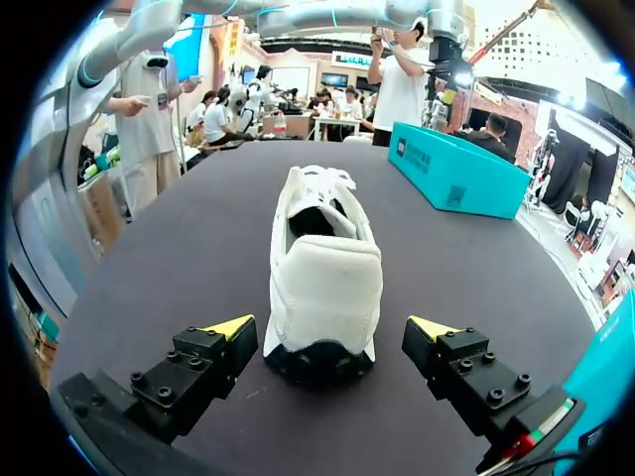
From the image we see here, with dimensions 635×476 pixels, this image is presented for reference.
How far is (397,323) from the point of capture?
0.19m

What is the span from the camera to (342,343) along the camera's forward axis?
100mm

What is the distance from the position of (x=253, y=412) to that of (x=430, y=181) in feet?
1.60

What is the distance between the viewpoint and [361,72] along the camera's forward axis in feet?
15.44

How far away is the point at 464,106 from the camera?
4.22 meters

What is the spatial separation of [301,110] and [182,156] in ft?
5.77

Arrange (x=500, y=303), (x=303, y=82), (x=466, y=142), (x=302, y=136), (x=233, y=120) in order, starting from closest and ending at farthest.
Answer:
(x=500, y=303) → (x=466, y=142) → (x=302, y=136) → (x=233, y=120) → (x=303, y=82)

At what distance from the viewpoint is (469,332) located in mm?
66

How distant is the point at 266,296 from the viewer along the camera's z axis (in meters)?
0.20

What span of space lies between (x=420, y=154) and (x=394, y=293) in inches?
15.10

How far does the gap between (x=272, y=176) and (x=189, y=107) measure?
3745mm

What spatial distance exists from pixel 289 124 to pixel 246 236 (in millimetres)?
2538

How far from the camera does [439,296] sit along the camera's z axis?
0.715 feet

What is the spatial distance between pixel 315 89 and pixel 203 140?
4505mm

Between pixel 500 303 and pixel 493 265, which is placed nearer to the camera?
pixel 500 303

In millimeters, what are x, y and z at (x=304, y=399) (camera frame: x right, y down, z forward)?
(-21, 120, 128)

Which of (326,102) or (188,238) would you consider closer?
(188,238)

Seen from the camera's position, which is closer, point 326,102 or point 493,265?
point 493,265

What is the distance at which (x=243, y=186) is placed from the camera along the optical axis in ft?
1.34

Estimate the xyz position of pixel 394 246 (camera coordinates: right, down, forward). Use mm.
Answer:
(88, 3, 286)

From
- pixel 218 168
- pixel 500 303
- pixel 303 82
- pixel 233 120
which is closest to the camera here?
pixel 500 303

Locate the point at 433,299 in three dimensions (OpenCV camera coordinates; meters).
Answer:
(0.116, 0.064, 0.214)

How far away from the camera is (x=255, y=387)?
0.13 m
